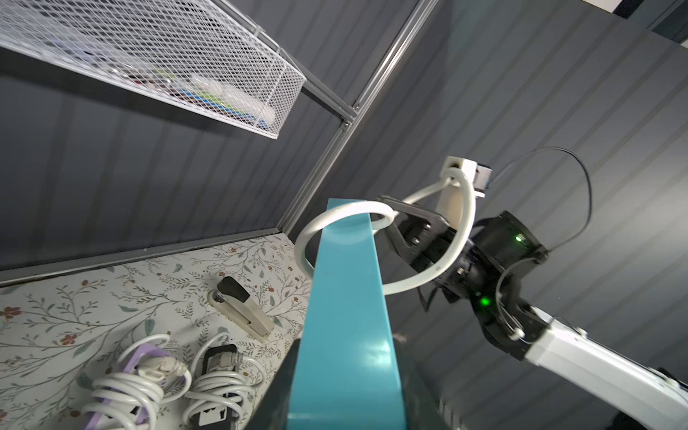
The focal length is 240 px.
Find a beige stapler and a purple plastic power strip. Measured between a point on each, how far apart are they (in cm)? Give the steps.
Beige stapler: at (230, 299), depth: about 49.2 cm
Purple plastic power strip: at (147, 350), depth: about 33.1 cm
Gap in the image plane: about 4.1 cm
Depth gap = 49.2 - 33.1 = 16.1 cm
Distance = sqrt(gap in the image plane^2 + depth gap^2) = sqrt(4.1^2 + 16.1^2) = 16.6 cm
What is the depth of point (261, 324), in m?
0.497
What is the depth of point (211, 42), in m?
0.320
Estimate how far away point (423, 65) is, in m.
0.683
